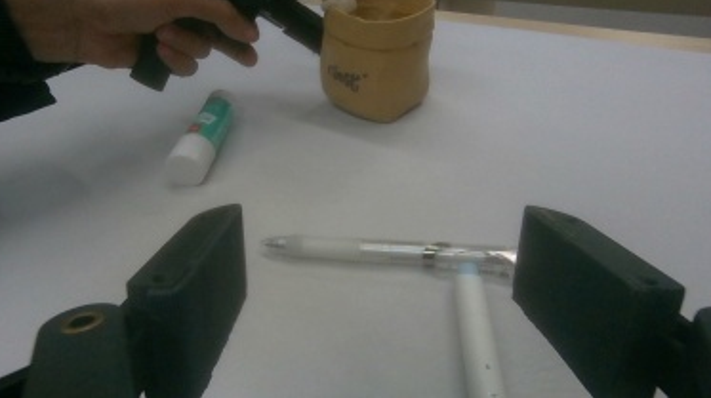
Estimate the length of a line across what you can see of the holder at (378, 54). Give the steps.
Real span ≈ 7.4 cm
Opposite edges: (323, 48), (427, 55)
Apparent span = √((427 - 323)² + (55 - 48)²) = 104 px
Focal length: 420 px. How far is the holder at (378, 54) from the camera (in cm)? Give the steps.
Depth = focal length · real span / apparent span = 420 · 7.4 / 104 = 29.9 cm
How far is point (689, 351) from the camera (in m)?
0.062
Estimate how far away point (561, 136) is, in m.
0.275
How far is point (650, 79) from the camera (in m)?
0.322
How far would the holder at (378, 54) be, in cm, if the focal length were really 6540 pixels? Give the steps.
Depth = focal length · real span / apparent span = 6540 · 7.4 / 104 = 465.3 cm
